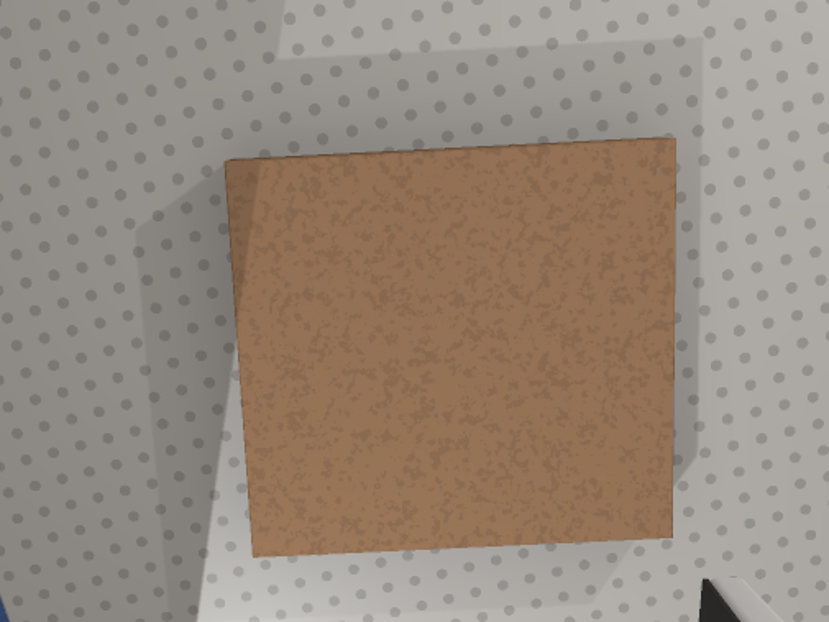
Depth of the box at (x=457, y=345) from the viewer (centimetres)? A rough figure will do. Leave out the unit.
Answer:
38
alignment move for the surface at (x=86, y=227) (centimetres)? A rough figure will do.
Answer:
left by 13 and up by 0
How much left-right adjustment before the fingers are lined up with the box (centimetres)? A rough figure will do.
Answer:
right by 5
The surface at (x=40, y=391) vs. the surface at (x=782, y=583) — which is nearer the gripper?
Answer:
surface at (x=40, y=391)
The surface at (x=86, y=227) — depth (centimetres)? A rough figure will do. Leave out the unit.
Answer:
40
